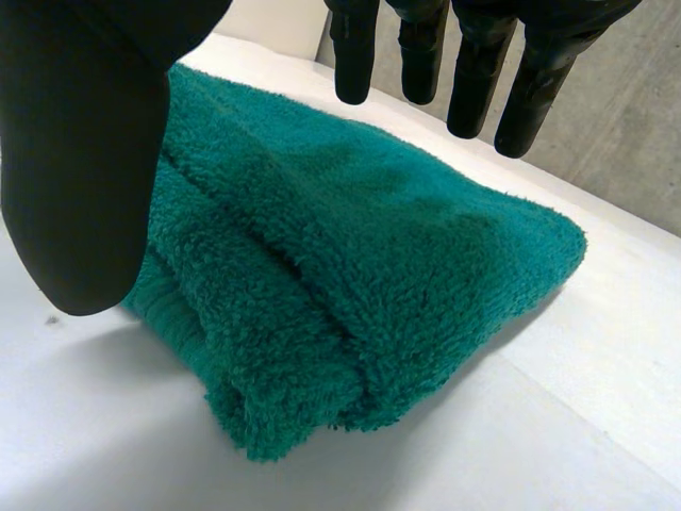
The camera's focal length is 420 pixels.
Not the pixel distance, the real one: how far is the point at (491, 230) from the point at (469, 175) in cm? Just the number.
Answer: 29.5
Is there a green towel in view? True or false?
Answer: True
